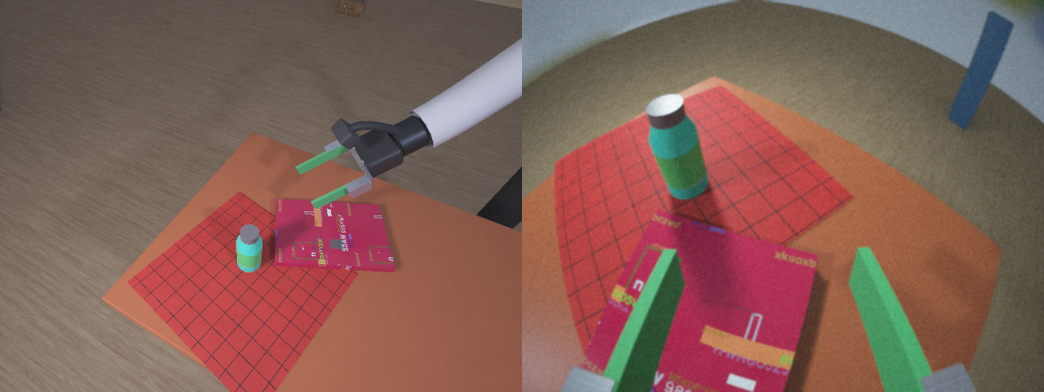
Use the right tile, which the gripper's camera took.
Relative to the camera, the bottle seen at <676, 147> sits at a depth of 17.7 centimeters.
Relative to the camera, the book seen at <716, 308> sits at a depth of 15.7 centimeters.
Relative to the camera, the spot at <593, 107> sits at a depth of 148.8 centimeters.
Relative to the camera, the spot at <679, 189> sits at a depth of 21.4 centimeters.
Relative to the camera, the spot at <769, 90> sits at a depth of 161.9 centimeters.
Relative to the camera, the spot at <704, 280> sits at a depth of 16.9 centimeters.
